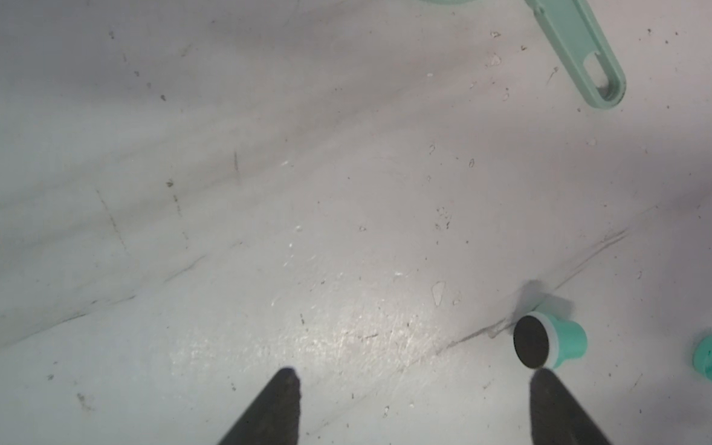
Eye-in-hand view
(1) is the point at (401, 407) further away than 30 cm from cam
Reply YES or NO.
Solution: NO
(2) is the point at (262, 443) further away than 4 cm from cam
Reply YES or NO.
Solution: YES
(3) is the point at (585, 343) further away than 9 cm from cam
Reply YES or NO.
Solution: YES
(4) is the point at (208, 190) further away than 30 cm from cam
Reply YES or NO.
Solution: NO
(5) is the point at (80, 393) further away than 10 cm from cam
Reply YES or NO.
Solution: YES
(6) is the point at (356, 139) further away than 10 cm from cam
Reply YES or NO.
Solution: YES
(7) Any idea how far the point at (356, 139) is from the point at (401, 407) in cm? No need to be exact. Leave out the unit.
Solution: 13
